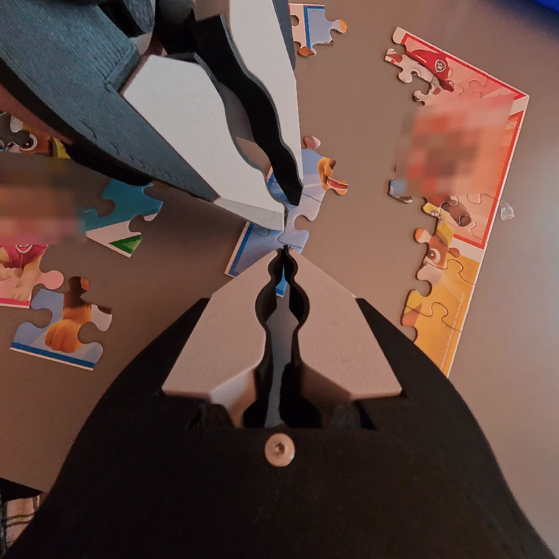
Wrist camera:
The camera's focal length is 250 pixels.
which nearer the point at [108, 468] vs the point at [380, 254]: the point at [108, 468]
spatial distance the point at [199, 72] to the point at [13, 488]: 344 millimetres
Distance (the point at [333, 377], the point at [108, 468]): 52 millimetres
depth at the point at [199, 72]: 73 millimetres
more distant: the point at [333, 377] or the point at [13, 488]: the point at [13, 488]
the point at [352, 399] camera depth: 63 millimetres
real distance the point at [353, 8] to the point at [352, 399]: 269 millimetres
